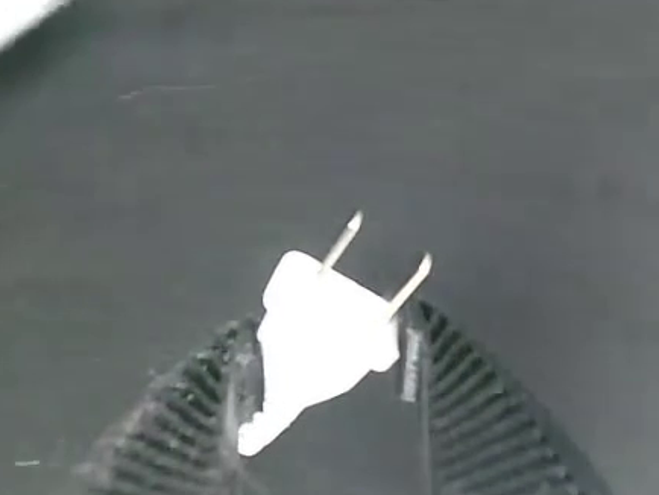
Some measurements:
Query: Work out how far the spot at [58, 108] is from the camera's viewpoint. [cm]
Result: 16.2 cm
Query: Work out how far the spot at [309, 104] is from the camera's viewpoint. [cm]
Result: 17.8 cm
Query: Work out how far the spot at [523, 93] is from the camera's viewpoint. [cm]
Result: 19.7 cm
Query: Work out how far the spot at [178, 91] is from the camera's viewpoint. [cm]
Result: 16.8 cm
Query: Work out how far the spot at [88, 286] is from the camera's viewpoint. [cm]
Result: 17.2 cm
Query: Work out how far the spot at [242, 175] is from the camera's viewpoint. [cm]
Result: 17.7 cm
